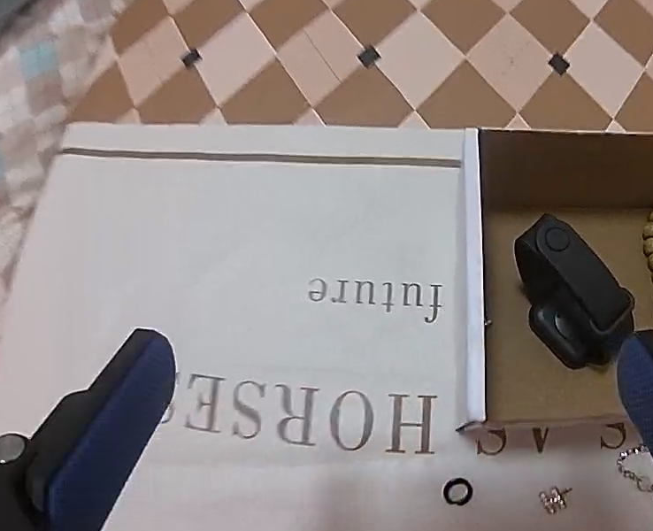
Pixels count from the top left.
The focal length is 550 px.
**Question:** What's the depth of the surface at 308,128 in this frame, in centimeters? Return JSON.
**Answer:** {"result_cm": 31}

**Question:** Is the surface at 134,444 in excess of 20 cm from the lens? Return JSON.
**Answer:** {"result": false}

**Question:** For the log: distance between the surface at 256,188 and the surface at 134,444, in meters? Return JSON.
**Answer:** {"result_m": 0.22}

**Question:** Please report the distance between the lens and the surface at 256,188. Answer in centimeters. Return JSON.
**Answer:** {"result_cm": 30}

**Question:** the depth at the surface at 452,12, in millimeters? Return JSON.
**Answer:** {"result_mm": 325}

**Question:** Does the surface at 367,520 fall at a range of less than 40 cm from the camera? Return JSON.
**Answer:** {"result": true}

